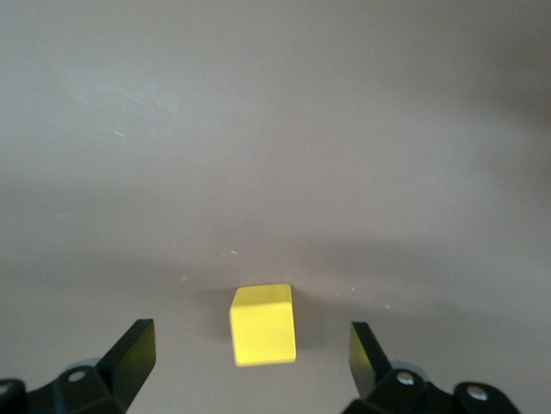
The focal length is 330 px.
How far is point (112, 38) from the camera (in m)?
0.29
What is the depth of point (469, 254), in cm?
29.9
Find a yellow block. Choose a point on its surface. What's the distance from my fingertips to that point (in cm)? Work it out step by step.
Where the fingertips would meet: at (255, 329), depth: about 16.4 cm
Yellow block: at (263, 324), depth: about 26.4 cm
Forward = object depth - fingertip depth = 26.4 - 16.4 = 10.0 cm
Right of the fingertips: about -0.1 cm
Down from the fingertips: about 3.2 cm
Total distance = sqrt(forward^2 + right^2 + down^2) = sqrt(10.0^2 + (-0.1)^2 + 3.2^2) = 10.5 cm
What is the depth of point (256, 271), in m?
0.31
